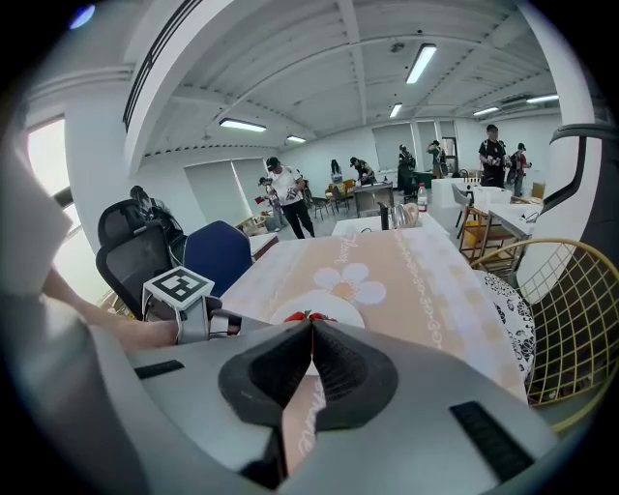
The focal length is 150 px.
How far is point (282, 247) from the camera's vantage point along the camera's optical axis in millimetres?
574

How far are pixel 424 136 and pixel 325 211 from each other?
426.1 centimetres

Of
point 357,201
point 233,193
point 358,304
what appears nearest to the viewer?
point 358,304

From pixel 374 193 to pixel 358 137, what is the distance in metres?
2.89

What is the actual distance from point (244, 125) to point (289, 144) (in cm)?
294.0

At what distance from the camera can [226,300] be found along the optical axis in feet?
1.22

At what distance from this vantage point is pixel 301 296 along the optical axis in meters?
0.32

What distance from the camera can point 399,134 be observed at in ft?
11.87

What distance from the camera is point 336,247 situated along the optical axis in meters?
0.46

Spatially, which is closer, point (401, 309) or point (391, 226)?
point (401, 309)

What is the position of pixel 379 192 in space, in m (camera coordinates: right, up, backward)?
(1.345, 1.107, -2.666)

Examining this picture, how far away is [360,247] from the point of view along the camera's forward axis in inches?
16.63

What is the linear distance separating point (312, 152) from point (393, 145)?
2704 mm

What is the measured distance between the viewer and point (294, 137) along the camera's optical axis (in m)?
3.75

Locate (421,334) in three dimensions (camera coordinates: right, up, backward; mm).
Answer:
(162, -129, -168)

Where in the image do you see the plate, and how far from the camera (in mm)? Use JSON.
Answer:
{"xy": [339, 313], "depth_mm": 251}

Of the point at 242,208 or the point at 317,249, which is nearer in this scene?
the point at 317,249

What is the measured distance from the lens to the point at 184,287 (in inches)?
5.46
